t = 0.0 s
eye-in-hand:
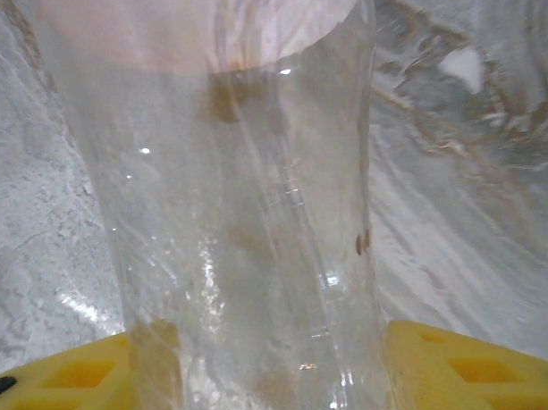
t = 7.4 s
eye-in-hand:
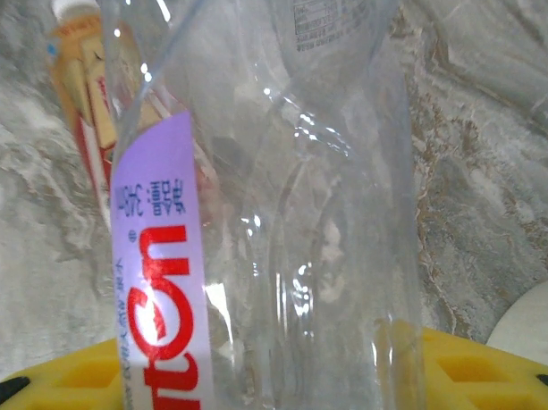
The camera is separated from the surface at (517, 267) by 24.6 cm.
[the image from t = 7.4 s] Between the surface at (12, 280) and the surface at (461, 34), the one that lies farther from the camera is the surface at (461, 34).
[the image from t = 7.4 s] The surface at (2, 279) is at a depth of 23.2 cm.
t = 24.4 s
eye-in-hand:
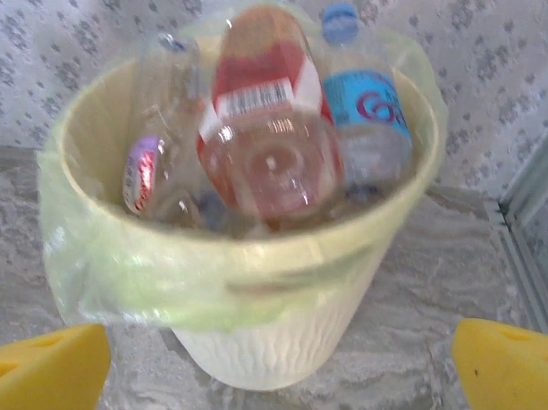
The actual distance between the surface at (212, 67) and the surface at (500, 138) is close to 46.3 cm.
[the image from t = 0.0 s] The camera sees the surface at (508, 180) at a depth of 15.4 cm.
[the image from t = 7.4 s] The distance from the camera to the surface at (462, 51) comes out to 29.1 cm.
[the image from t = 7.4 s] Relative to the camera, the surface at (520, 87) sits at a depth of 28.4 cm.
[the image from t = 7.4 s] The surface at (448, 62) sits 28.8 cm from the camera.
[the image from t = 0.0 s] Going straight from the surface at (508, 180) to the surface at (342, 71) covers 9.9 cm.
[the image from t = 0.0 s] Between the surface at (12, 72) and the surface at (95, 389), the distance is 15.0 cm.
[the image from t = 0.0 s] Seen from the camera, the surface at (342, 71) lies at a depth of 11.1 cm.
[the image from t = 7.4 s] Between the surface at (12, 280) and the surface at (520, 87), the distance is 41.0 cm.
